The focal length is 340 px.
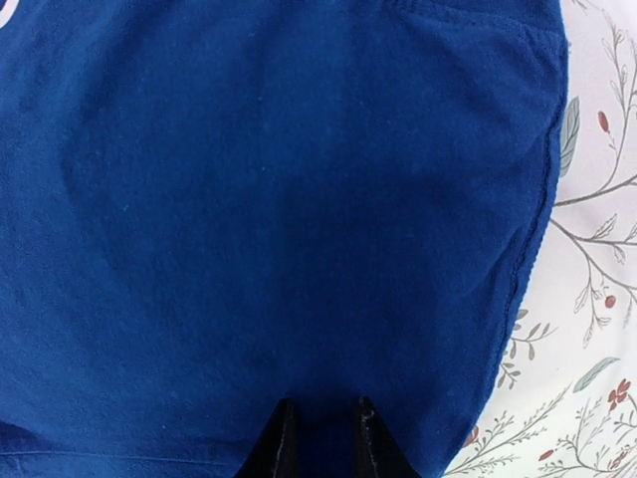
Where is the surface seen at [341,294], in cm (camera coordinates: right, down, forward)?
(0.6, 1.5, 8.8)

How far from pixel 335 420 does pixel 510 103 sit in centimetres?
10.5

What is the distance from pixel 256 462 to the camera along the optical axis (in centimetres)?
6.2

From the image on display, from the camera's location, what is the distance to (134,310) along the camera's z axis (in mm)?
82

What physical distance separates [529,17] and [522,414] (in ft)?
0.46

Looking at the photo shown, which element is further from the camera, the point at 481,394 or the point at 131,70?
the point at 481,394

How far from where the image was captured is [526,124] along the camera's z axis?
8.0cm

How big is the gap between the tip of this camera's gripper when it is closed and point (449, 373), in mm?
40

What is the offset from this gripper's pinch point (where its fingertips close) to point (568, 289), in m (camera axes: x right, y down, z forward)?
(0.088, -0.034, 0.005)

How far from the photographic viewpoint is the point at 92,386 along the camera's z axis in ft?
0.27

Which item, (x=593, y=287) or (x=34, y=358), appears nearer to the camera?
(x=34, y=358)

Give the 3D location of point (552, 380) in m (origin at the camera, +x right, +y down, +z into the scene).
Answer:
(0.092, 0.057, 0.104)

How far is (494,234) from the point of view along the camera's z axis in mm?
87

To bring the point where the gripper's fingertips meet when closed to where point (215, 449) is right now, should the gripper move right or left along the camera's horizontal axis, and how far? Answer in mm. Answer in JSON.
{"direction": "left", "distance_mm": 35}

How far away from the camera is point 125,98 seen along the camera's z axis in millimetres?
74

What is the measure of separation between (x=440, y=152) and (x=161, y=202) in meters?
0.07

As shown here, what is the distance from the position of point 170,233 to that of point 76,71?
0.06m

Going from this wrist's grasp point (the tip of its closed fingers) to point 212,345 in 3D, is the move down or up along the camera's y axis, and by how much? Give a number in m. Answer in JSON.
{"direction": "up", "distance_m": 0.023}

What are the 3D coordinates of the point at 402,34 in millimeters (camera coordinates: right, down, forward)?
(22, -53, 77)

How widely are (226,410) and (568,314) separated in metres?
0.12

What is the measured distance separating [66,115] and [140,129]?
0.03 m

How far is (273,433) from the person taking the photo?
0.240 feet

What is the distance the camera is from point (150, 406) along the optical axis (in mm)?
85

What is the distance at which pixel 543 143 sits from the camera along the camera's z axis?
0.08m
